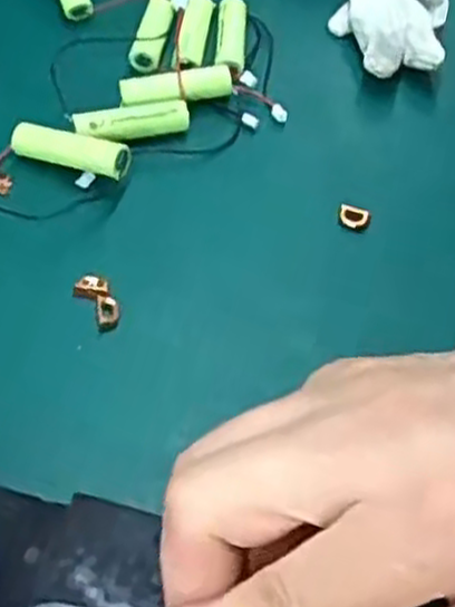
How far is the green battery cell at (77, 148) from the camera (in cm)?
36.9
